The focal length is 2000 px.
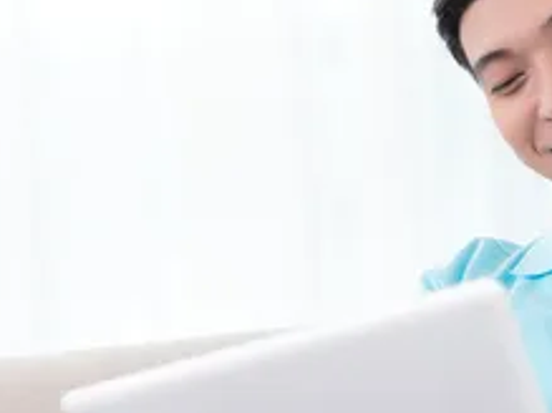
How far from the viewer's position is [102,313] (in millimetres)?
3307

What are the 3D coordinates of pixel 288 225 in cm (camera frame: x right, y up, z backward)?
(2, -3, -350)

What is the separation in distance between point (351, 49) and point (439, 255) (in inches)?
16.4

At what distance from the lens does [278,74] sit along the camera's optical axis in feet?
11.5

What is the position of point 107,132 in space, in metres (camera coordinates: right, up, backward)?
(-0.28, 0.12, -3.33)

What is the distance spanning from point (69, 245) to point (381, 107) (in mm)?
667

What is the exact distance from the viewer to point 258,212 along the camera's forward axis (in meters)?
3.47

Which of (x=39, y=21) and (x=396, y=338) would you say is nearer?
(x=396, y=338)

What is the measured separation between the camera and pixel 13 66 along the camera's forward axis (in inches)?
128

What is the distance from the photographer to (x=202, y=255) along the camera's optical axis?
134 inches

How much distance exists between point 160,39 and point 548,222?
86 centimetres

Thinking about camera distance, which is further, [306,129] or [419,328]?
[306,129]

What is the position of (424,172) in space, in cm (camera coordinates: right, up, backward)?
(27, 6, -368)

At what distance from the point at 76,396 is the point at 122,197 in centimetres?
201

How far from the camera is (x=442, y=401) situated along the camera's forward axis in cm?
126

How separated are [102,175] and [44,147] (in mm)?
109

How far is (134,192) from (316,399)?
82.7 inches

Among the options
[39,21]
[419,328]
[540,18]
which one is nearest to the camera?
[419,328]

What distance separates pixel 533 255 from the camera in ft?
6.17

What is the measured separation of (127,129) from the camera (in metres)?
3.35

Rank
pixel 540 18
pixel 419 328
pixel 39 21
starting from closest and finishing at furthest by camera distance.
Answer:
1. pixel 419 328
2. pixel 540 18
3. pixel 39 21

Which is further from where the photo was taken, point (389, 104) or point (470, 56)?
point (389, 104)

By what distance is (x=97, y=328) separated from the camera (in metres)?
3.30
